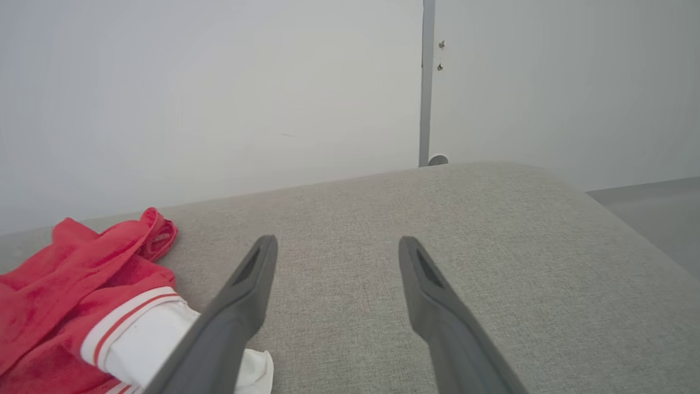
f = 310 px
Q1. I'm wondering how far the point at (499, 179) is from the point at (590, 344). Use millimetres. Roughly is fine.
A1. 221

Q2. Check: the point at (439, 63) nearer than 1100 mm to camera?
A2. yep

Q3. Which is closer to the camera if you compare the point at (78, 15) and the point at (563, 205)?
A3. point at (563, 205)

Q4. the depth at the point at (339, 164)? Use millimetres. Roughly is fine.
A4. 590

Q5. What's the z-distance of the point at (590, 344) from the camera? Use millimetres. Roughly is fine.
A5. 213

Q6. Is the point at (499, 179) less than 180 mm from the camera?
A6. nope

